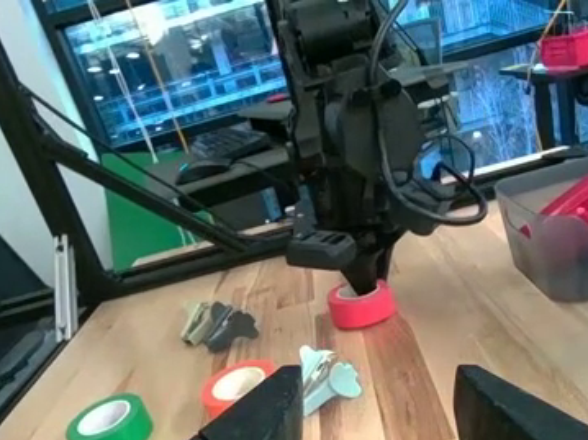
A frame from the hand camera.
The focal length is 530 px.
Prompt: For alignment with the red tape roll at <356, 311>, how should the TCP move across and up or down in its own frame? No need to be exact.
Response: Right: 1 cm; down: 13 cm

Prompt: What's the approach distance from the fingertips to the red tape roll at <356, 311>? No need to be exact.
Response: About 36 cm

